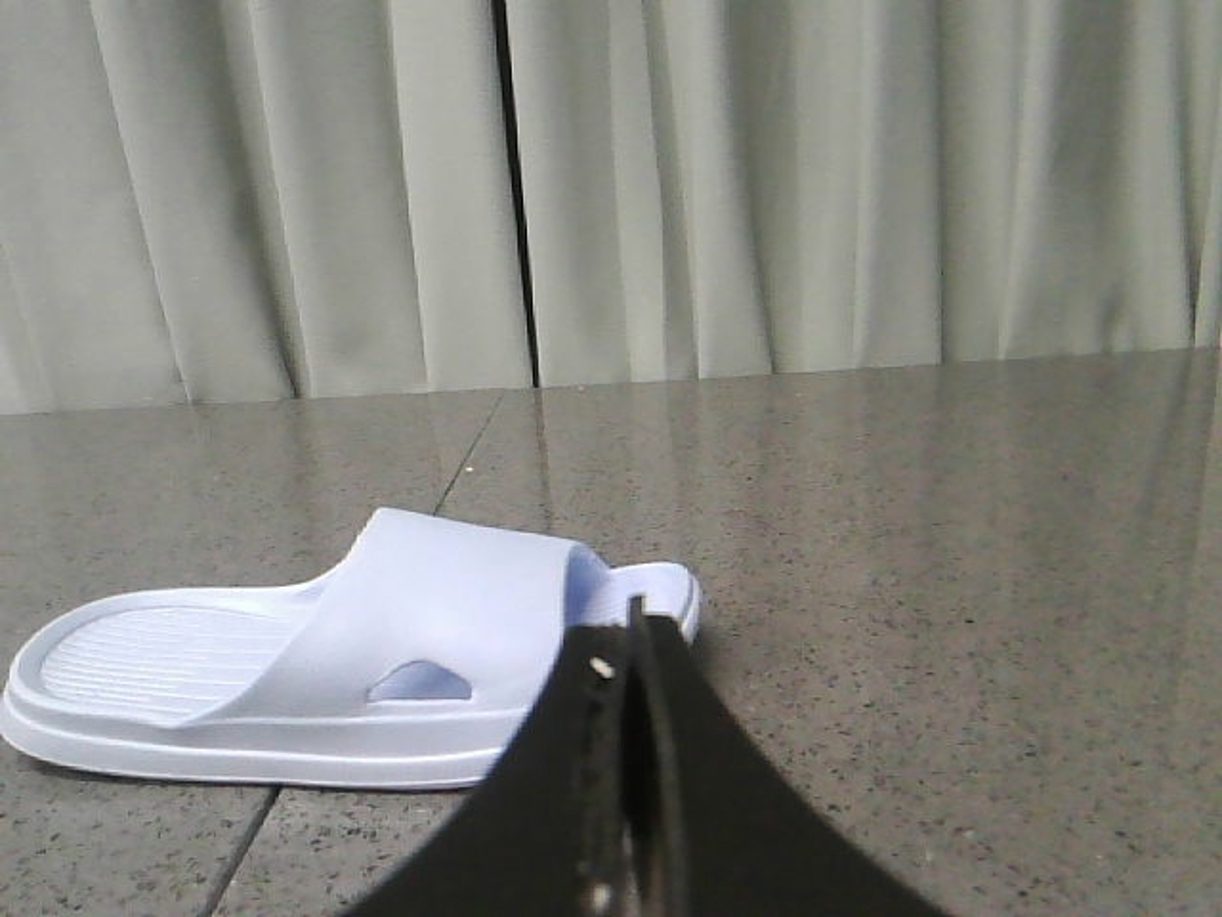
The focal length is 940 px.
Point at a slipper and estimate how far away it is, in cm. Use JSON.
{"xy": [392, 669], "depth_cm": 28.6}
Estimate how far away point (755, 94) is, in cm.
69.6
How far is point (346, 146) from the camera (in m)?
0.73
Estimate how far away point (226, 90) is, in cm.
72.2
